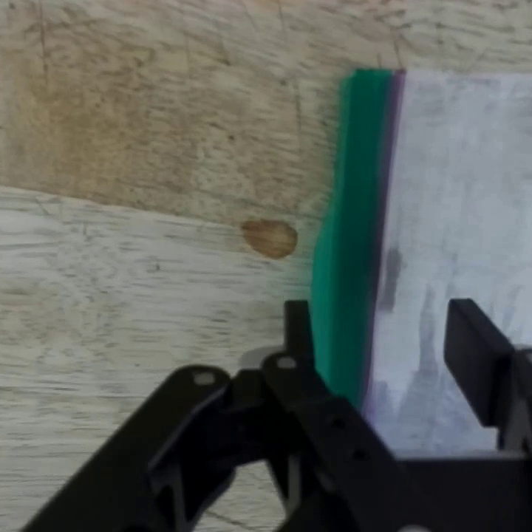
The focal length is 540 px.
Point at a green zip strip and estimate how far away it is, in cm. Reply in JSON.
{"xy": [345, 252], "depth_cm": 17.2}
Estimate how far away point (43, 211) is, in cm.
15.0
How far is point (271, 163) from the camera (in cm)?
15.8
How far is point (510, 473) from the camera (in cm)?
9.2
